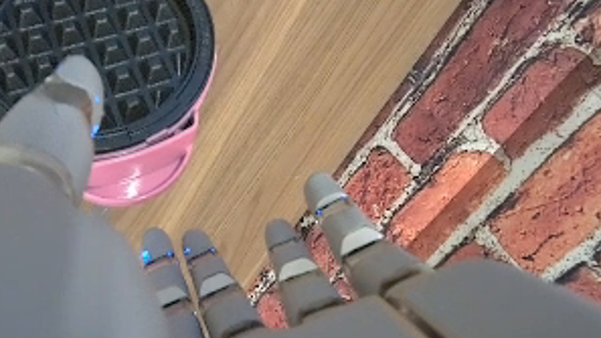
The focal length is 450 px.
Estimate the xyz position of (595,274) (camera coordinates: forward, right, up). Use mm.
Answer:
(403, 215, -77)

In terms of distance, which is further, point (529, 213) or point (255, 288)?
point (255, 288)

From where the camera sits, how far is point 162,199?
44.0cm

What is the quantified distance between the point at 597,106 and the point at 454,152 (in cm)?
10.9

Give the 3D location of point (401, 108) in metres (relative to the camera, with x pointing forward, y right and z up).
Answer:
(0.534, 0.100, 0.057)

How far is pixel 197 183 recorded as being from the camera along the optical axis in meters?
0.454

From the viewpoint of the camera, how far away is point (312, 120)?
1.617ft

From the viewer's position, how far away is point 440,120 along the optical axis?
506 mm

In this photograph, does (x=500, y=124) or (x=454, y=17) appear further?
(x=454, y=17)

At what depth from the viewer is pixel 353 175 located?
1.843ft

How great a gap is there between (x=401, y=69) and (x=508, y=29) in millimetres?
93

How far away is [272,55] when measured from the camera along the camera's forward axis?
16.36 inches

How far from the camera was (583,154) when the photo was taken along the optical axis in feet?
1.389

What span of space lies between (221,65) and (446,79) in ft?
0.777

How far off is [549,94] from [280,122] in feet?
0.735

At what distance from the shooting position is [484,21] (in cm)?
49.2

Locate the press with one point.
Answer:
(88, 45)
